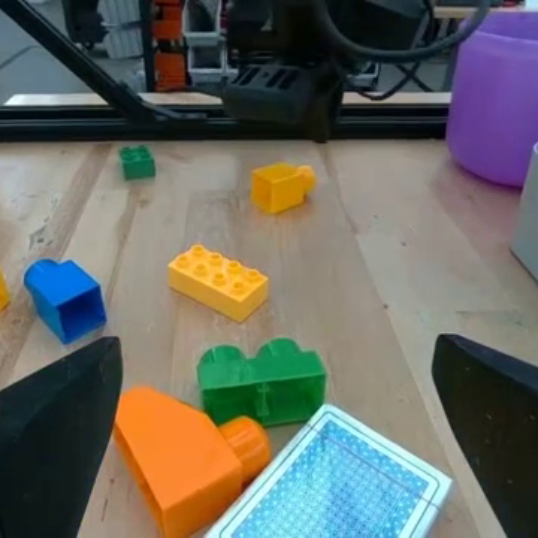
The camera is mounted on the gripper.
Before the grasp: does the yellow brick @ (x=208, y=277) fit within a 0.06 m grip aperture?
yes
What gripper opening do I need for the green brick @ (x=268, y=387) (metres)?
Probably around 0.04 m.
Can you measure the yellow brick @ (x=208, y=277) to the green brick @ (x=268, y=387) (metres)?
That's roughly 0.10 m.
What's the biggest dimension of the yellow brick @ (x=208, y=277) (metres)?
I'd guess 0.07 m.
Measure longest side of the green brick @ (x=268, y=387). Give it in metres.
That's around 0.06 m.
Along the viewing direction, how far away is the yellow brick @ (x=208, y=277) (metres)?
It's roughly 0.32 m from the lens.
